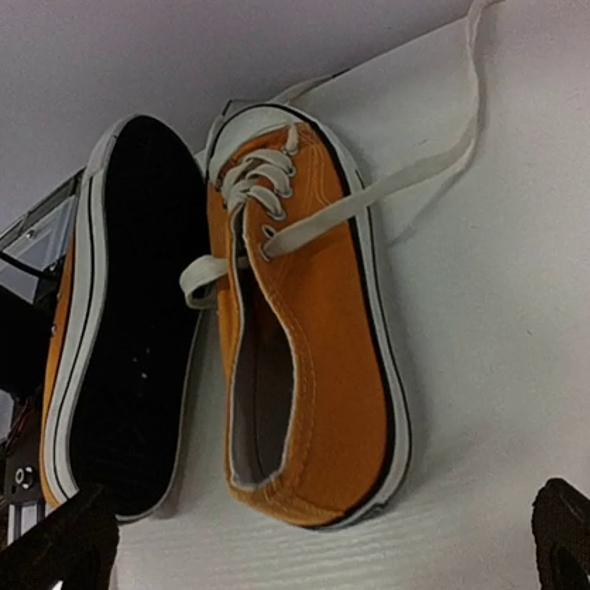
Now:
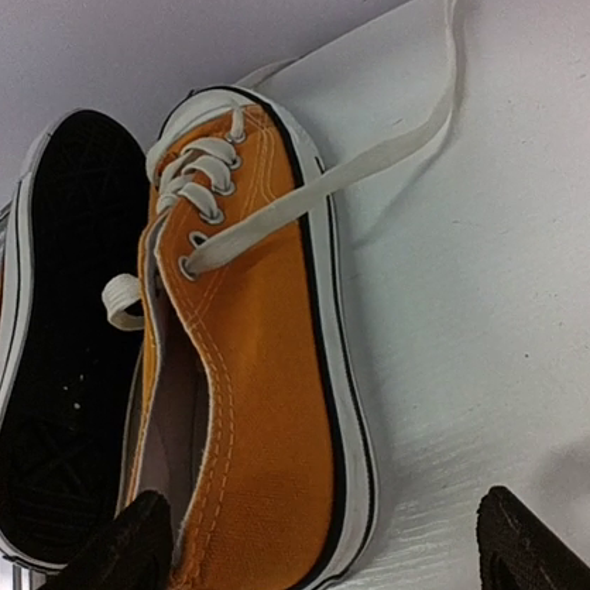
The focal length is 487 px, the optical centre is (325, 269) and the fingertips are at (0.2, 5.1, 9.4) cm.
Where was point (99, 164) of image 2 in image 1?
[158, 165]
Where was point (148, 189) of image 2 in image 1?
[206, 190]
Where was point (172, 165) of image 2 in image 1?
[235, 171]
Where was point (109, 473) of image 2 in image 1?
[168, 435]
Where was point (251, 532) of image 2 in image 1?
[334, 453]
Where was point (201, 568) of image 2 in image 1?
[299, 478]
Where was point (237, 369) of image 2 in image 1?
[311, 331]
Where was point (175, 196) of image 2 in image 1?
[245, 196]
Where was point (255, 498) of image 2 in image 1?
[335, 425]
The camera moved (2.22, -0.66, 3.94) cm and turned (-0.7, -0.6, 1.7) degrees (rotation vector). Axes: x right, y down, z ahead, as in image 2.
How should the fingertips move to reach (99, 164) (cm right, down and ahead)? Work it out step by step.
Match in image 1: (158, 165)
Lens distortion: too large to triangulate
Depth ≈ 24.0 cm
Right of the camera ≈ -12.2 cm
Down from the camera ≈ -5.7 cm
Offset = (right, down, depth) − fingertips = (-12.2, -5.7, 24.0) − (0.2, 5.1, 9.4) = (-12.4, -10.8, 14.6) cm
Would the fingertips close on that exact spot? no
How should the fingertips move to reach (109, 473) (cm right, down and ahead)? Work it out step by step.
Match in image 1: (168, 435)
Lens distortion: too large to triangulate
Depth ≈ 18.8 cm
Right of the camera ≈ -9.6 cm
Down from the camera ≈ 9.0 cm
Offset = (right, down, depth) − fingertips = (-9.6, 9.0, 18.8) − (0.2, 5.1, 9.4) = (-9.8, 3.9, 9.4) cm
Would the fingertips close on that exact spot? no
